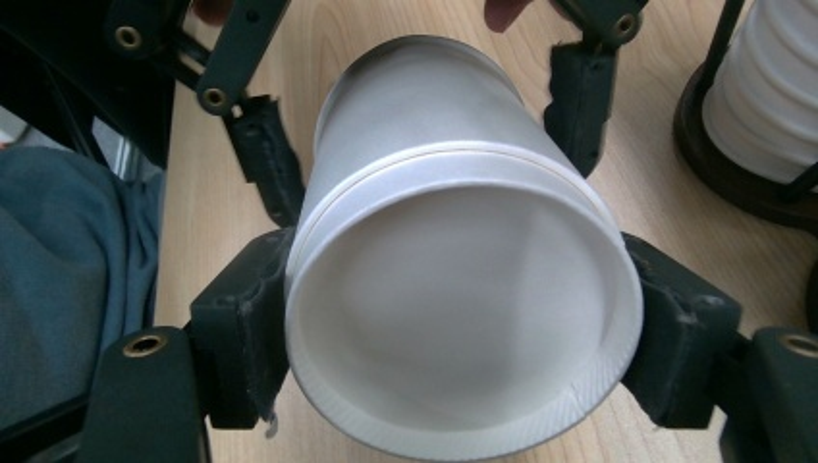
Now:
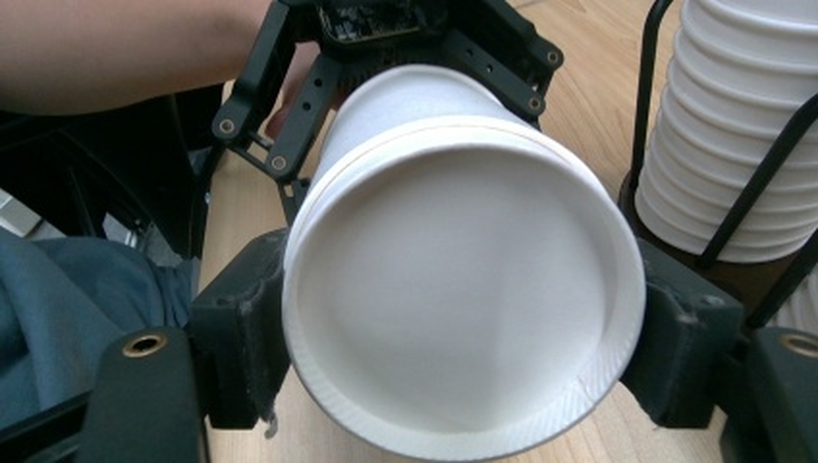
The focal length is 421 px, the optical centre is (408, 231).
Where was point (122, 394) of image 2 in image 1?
on the gripper
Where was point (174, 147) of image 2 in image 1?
hidden
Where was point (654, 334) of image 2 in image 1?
on the gripper
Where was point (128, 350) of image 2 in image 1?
on the gripper
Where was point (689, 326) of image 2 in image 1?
on the gripper
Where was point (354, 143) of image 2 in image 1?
moved
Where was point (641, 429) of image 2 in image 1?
hidden
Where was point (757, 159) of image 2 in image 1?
out of view
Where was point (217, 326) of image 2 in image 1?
on the gripper
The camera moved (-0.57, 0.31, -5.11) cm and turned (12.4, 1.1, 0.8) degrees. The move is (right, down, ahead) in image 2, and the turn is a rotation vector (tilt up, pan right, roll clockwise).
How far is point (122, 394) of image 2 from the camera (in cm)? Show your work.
Same point in image 1: it moves with the camera, so can't triangulate
Depth by eye ≈ 5.5 cm
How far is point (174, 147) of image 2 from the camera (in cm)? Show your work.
Same point in image 1: hidden, so can't triangulate
Depth by eye ≈ 40.3 cm
